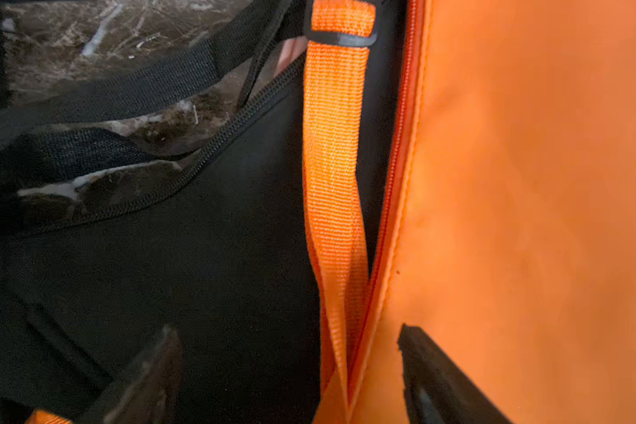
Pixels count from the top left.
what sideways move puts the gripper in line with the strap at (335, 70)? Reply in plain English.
For the strap at (335, 70): 2.0 cm right.

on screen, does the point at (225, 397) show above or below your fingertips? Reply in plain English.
In the image, the point at (225, 397) is below the fingertips.

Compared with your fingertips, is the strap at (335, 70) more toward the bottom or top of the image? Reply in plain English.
The strap at (335, 70) is nearer the top of the image than the fingertips.

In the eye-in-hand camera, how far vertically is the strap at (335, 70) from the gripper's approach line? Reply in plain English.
6.8 cm up in the wrist view.

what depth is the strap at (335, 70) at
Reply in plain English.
12.7 cm, roughly.

